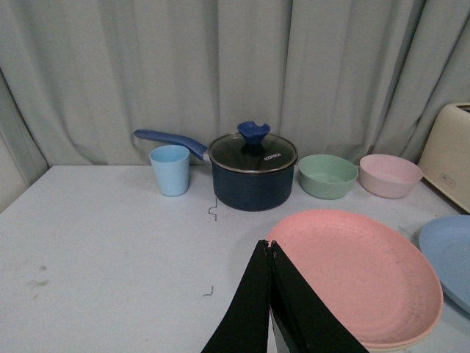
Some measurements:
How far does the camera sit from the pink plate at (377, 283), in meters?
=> Approx. 0.398 m
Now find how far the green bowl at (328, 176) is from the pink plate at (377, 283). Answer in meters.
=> Approx. 0.288 m
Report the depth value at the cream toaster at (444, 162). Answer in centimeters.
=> Approx. 58.0 cm
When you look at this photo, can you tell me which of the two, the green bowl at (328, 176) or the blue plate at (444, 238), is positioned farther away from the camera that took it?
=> The green bowl
